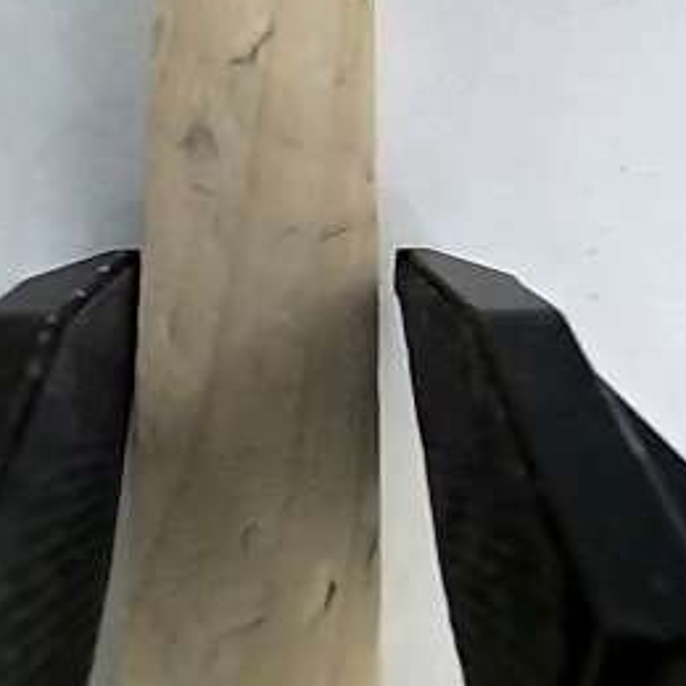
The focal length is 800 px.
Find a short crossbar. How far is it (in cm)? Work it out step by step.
Location: (262, 38)
Endpoints: (135, 366), (375, 364)
Size in the image = sqrt((375 - 135)**2 + (366 - 364)**2) = 240 px
Actual size ~ 2.6 cm
Distance from the camera = focal length * actual size / size in the image = 800 * 2.6 / 240 = 8.7 cm
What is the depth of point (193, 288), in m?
0.09
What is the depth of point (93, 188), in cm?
10.4
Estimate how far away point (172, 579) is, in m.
0.08
